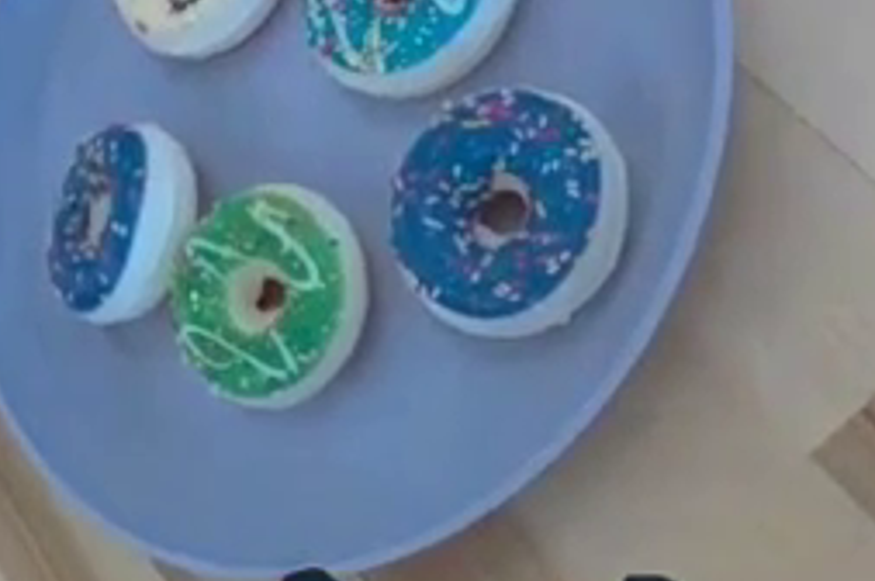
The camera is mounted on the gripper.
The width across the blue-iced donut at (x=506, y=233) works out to 5 cm.
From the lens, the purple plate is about 24 cm away.
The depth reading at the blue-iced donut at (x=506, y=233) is 22 cm.
